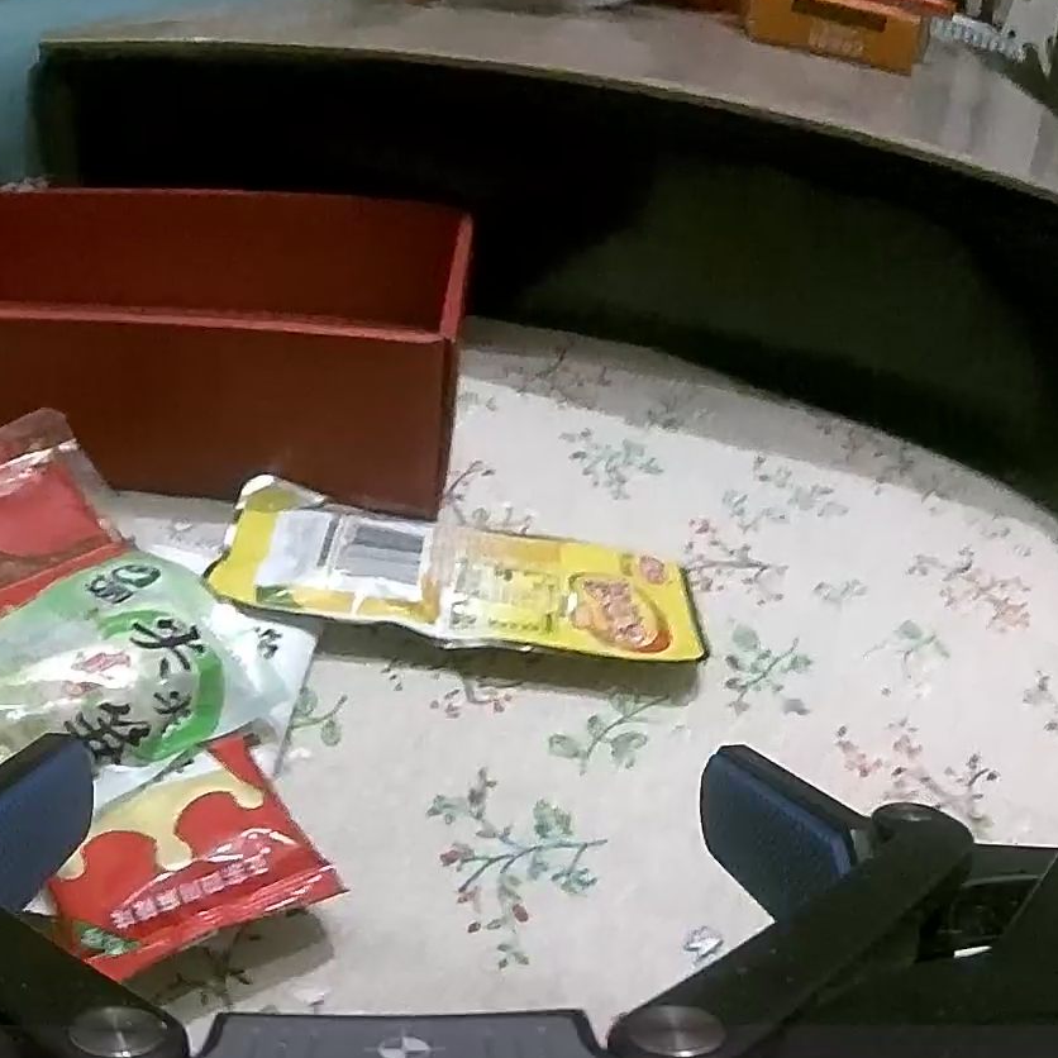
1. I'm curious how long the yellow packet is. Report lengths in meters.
0.155
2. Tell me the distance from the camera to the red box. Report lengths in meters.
0.303
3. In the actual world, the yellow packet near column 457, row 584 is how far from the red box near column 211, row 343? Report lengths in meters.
0.112
